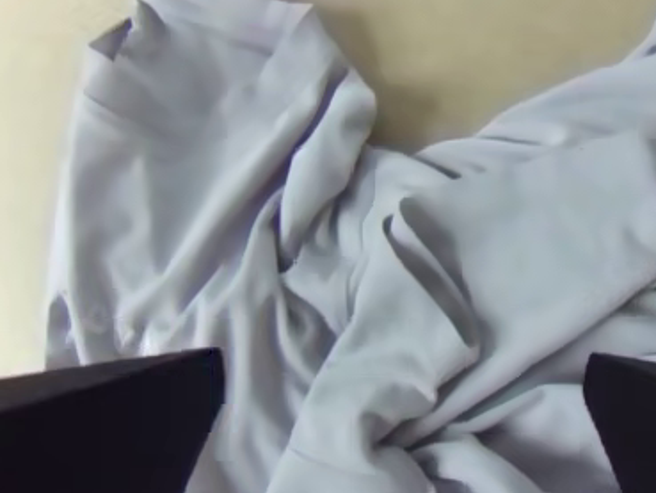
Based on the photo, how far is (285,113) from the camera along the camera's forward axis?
0.879 ft

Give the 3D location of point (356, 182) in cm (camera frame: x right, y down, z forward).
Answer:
(1.2, -2.7, 26.0)

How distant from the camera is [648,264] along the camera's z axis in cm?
22.8

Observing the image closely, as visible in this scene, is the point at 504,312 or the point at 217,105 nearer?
the point at 504,312

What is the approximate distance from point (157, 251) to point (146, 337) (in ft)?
0.118

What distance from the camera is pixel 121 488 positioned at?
79 mm

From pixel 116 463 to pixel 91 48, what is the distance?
9.41 inches

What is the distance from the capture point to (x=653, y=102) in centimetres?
23.9

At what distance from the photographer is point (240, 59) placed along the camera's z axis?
0.966 feet

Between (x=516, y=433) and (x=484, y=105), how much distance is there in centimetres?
14.4

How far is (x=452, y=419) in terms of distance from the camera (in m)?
0.239

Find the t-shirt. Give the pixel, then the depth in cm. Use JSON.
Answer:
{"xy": [552, 232], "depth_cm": 24.0}

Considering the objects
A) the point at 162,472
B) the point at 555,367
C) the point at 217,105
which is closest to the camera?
the point at 162,472

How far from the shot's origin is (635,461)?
0.089 meters

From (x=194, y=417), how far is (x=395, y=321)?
0.145 meters

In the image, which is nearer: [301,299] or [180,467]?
[180,467]

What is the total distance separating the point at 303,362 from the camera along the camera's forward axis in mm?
253

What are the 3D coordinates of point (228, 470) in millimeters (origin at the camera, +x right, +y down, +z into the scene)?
(-47, 101, 262)
